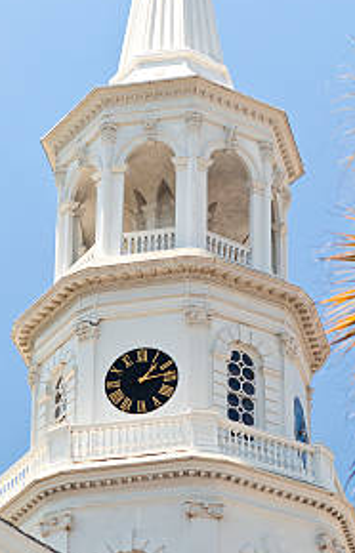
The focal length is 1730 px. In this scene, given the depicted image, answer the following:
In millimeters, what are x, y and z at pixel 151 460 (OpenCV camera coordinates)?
(-545, 3906, 36841)

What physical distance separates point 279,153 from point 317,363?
5593 mm

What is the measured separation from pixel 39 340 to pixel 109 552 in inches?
281

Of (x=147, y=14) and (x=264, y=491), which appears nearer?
(x=264, y=491)

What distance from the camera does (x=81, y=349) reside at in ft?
131

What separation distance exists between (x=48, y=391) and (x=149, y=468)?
511 cm

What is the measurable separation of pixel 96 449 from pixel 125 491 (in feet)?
4.51

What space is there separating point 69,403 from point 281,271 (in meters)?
6.71

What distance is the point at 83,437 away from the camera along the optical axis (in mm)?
38243

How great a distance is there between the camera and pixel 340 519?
126 ft

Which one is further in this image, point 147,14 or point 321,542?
point 147,14

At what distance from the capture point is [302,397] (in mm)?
41459

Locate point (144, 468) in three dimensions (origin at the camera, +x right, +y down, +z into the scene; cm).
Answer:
(-71, 407, 3688)

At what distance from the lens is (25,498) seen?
3789cm

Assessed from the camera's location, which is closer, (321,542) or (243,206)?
(321,542)

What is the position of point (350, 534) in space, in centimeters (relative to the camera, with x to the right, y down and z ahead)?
(391, 585, 3919)

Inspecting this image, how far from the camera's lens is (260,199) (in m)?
42.9

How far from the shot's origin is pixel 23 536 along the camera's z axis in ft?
66.8

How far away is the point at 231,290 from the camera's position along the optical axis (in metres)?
40.5

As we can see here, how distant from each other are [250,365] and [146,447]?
3975 millimetres

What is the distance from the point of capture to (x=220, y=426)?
37.8 metres
